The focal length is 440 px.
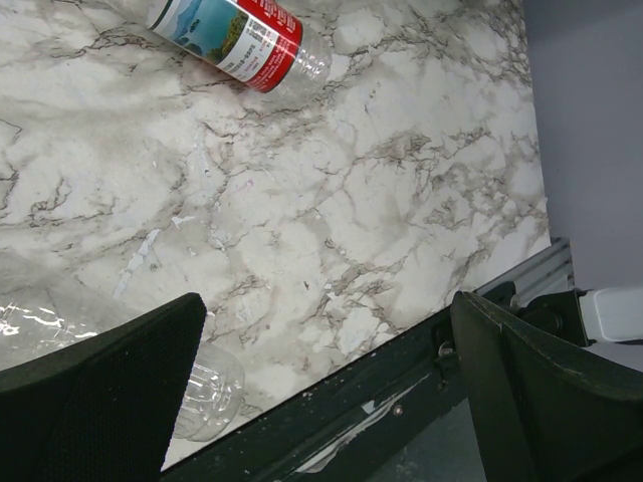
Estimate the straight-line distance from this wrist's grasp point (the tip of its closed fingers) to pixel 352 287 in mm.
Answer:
295

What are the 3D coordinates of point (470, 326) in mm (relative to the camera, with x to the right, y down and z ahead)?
(44, 25, 126)

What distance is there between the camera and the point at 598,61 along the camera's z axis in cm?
65.2

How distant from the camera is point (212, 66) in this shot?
1.153ft

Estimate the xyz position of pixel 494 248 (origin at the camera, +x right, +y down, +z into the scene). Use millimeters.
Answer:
(251, 11, 616)

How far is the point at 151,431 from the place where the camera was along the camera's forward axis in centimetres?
11.2

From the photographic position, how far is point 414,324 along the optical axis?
1.646 ft

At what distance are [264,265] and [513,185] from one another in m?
0.45

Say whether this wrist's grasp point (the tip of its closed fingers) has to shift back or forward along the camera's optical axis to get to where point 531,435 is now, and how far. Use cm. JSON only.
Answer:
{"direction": "back", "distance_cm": 6.3}

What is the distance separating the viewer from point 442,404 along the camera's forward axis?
20.82 inches

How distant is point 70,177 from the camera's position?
29.0cm

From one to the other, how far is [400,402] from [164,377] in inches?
16.11

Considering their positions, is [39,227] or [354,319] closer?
[39,227]

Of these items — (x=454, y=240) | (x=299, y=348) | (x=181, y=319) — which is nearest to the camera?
(x=181, y=319)

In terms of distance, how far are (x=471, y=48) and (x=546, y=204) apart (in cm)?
33.8

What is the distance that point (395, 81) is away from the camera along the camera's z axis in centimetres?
48.5

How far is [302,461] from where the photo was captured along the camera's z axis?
1.309ft

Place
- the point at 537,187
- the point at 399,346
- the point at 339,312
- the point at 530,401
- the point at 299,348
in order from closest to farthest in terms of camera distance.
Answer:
the point at 530,401
the point at 299,348
the point at 339,312
the point at 399,346
the point at 537,187

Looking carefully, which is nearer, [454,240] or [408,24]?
[408,24]

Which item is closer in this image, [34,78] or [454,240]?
[34,78]

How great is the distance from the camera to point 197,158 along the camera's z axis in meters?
0.34

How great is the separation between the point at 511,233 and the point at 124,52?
21.92 inches

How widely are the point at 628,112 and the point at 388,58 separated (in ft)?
1.41

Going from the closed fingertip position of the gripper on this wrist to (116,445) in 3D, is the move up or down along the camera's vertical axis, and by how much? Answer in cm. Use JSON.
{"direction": "down", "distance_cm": 2.4}

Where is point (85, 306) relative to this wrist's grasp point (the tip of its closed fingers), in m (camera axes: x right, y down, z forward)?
(-0.157, 0.023, 0.145)

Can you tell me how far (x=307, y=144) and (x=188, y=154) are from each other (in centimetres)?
11.6

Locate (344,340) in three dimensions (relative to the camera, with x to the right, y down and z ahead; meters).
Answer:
(0.023, 0.100, 0.434)
